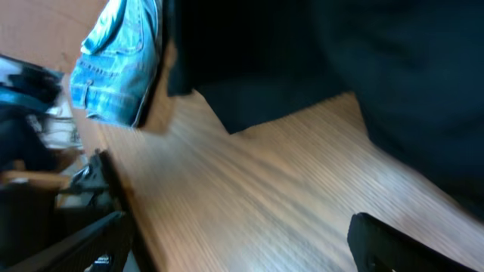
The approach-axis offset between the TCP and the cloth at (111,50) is thirty-seven centimetres.
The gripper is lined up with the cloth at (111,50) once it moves twenty-two centimetres left and three centimetres up.
